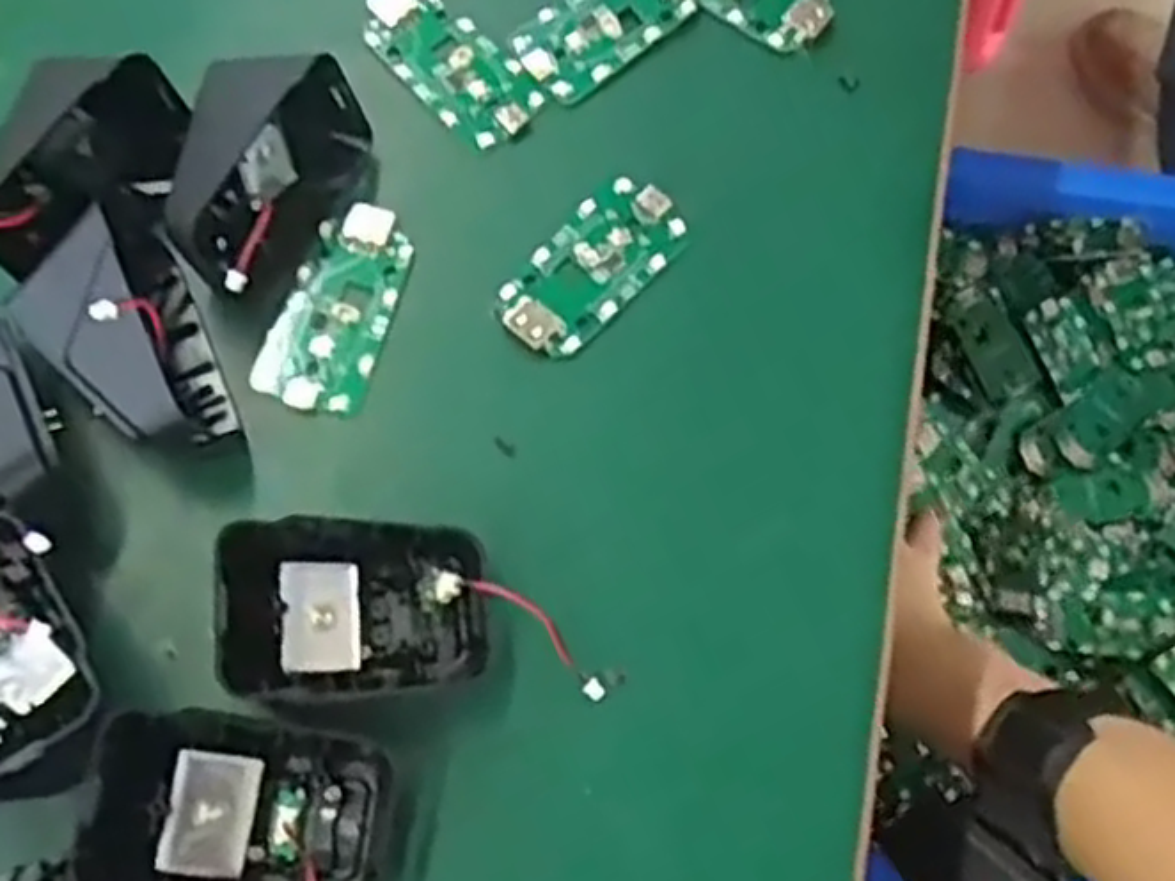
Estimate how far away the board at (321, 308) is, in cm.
35.1
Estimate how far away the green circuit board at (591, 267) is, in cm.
35.8
